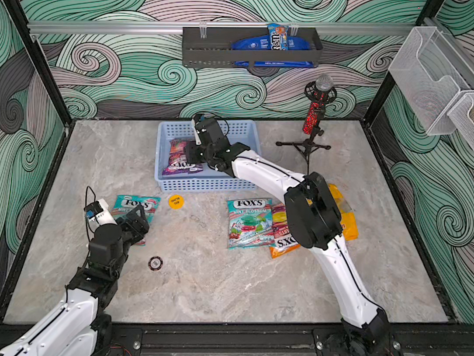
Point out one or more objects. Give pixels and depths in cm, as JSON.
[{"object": "red microphone on tripod", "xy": [319, 93], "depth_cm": 97.7}, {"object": "blue package in shelf", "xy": [257, 42], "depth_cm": 94.4}, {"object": "black base mounting rail", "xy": [452, 349], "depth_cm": 74.8}, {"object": "small black ring", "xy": [155, 263], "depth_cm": 87.5}, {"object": "small snack packet in shelf", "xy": [278, 33], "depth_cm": 92.8}]
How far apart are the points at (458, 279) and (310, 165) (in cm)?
48.6
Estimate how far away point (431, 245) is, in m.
0.939
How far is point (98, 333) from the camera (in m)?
0.638
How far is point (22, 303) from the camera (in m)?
0.814
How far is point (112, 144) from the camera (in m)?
1.162
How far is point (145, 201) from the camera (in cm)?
99.6
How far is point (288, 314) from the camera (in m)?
0.798
